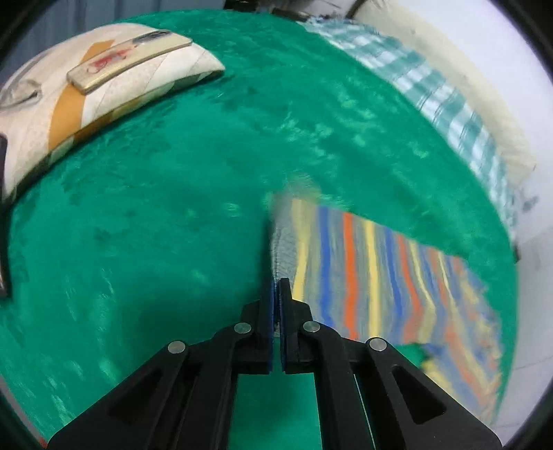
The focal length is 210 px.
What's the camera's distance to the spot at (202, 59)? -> The camera is 0.215 meters from the spot at (202, 59).
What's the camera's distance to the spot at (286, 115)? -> The camera is 0.246 meters from the spot at (286, 115).
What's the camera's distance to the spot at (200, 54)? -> The camera is 0.216 meters from the spot at (200, 54).
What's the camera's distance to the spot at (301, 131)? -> The camera is 0.237 meters from the spot at (301, 131).
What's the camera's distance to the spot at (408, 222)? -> The camera is 0.227 meters from the spot at (408, 222).
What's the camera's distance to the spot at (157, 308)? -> The camera is 0.119 meters from the spot at (157, 308).
